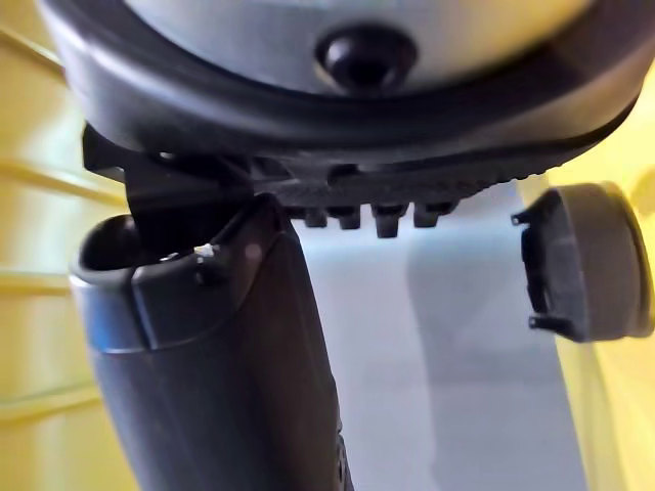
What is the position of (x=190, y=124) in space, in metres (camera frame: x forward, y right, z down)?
(0.058, -0.026, -0.023)

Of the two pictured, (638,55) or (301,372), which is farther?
(301,372)

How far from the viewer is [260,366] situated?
0.212ft

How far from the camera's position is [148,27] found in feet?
0.165

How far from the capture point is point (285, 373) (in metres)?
0.071

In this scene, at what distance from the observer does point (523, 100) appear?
0.054 metres

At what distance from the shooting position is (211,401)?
5.9 centimetres

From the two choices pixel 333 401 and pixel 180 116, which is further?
pixel 333 401

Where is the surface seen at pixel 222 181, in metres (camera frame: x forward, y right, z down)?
(0.070, -0.025, -0.015)

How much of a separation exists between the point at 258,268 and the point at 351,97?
3.9cm

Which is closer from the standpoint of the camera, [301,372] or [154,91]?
[154,91]

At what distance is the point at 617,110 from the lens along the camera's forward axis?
60 mm

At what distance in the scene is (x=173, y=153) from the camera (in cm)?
6.6

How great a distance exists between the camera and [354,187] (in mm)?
77

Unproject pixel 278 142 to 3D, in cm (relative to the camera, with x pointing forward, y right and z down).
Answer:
(5.7, -1.0, -2.0)

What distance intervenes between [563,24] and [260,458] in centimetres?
9.7

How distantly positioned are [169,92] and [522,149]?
0.217 feet

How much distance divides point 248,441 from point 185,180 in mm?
57

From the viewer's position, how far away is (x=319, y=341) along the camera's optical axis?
0.294 feet

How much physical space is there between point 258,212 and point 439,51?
46 mm

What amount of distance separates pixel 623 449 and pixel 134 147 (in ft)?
0.813
